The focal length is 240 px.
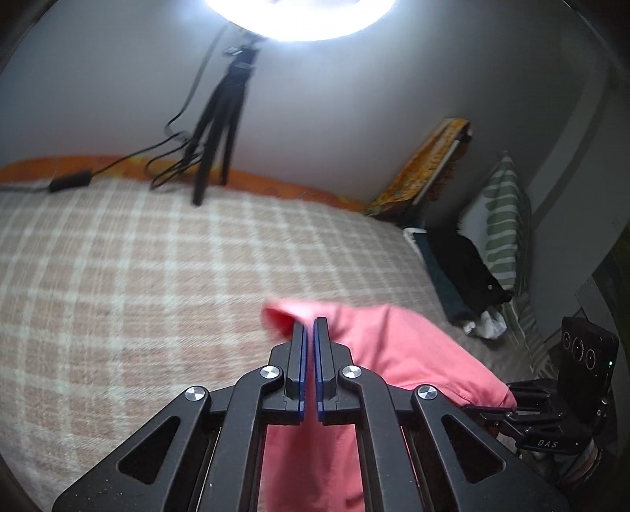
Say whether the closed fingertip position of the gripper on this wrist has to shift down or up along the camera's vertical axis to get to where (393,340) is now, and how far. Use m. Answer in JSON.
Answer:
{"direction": "down", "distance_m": 0.027}

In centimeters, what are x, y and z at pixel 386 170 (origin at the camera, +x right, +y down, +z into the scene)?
(16.7, -20.0, 48.3)

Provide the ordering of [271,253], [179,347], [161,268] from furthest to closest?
1. [271,253]
2. [161,268]
3. [179,347]

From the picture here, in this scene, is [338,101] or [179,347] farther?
[338,101]

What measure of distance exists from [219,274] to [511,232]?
797mm

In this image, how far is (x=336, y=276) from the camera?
0.965ft

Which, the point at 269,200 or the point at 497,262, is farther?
the point at 497,262

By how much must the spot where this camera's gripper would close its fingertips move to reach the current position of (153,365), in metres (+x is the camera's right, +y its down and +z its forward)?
(-0.108, 0.037, 0.001)

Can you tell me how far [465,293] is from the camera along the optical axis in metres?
0.36

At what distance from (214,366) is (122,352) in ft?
0.23

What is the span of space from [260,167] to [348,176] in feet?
0.59

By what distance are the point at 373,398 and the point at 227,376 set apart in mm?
120

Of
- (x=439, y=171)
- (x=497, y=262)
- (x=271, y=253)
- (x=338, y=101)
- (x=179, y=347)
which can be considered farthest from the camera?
(x=497, y=262)

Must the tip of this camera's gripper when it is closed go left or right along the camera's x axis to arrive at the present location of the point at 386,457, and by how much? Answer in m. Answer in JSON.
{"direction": "right", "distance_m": 0.019}

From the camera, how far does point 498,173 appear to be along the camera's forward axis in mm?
568

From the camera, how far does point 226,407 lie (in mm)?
66

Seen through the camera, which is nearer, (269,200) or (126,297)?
(126,297)

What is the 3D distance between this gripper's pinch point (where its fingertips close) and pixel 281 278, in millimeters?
124

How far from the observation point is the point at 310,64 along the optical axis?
0.876ft

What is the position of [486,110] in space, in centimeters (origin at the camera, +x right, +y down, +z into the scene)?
(45.4, -39.2, 40.4)

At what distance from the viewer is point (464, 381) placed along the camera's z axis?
0.528 feet

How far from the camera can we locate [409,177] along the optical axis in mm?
486

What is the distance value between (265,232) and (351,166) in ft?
0.85

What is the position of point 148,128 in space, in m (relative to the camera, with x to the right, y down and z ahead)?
(-0.235, -0.195, 0.254)

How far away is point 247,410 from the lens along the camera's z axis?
2.41 inches

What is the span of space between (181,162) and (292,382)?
12.27 inches

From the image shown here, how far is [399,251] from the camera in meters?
0.44
